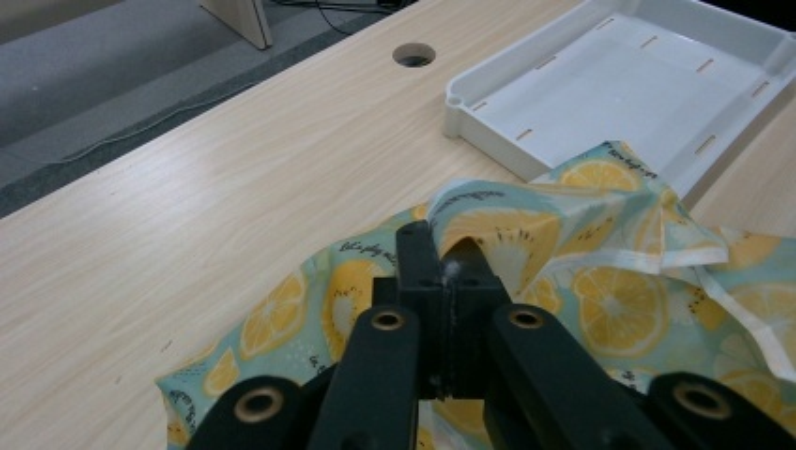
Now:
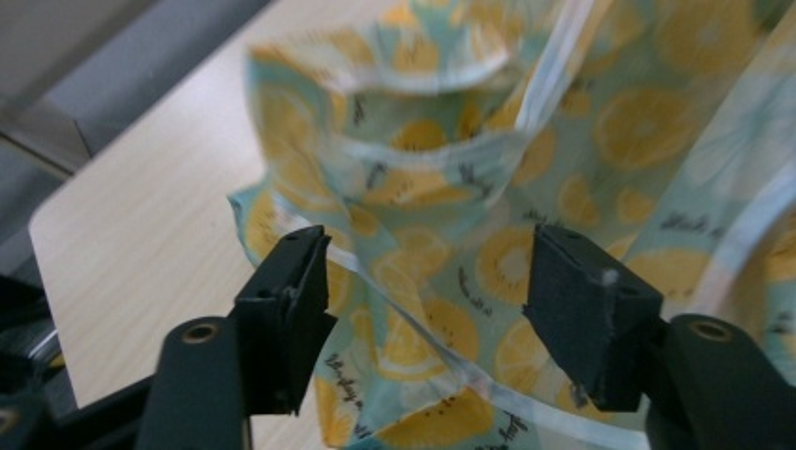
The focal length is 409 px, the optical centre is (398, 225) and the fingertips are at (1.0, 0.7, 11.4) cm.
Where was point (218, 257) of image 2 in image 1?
[116, 436]
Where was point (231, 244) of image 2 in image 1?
[137, 419]
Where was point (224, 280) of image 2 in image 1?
out of view
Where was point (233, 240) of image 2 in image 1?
[142, 413]
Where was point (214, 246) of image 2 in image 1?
[114, 415]
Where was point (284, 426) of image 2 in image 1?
out of view
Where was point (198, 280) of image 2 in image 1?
out of view
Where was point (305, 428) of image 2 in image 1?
out of view
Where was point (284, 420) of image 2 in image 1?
out of view
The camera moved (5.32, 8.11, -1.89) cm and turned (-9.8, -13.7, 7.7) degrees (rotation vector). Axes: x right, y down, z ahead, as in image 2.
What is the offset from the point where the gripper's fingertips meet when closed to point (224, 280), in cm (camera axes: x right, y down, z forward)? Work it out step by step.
Same point in image 1: out of view, so can't triangulate
Depth ≈ 30.9 cm
Right of the camera = (x - centre x) × depth / focal length = (224 - 398) × 30.9 / 409 = -13.1 cm
Down from the camera = (y - centre y) × depth / focal length = (280 - 225) × 30.9 / 409 = 4.2 cm
Offset = (right, down, depth) - fingertips = (-13.1, 4.2, 30.9) - (1.0, 0.7, 11.4) = (-14.1, 3.5, 19.5) cm
Would closing now pinch that exact spot? no
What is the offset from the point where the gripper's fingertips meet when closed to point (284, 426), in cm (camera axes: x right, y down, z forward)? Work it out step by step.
Same point in image 1: out of view, so can't triangulate
Depth ≈ 24.5 cm
Right of the camera ≈ -6.9 cm
Down from the camera ≈ 12.2 cm
Offset = (right, down, depth) - fingertips = (-6.9, 12.2, 24.5) - (1.0, 0.7, 11.4) = (-7.9, 11.5, 13.1) cm
Would closing now pinch that exact spot? no
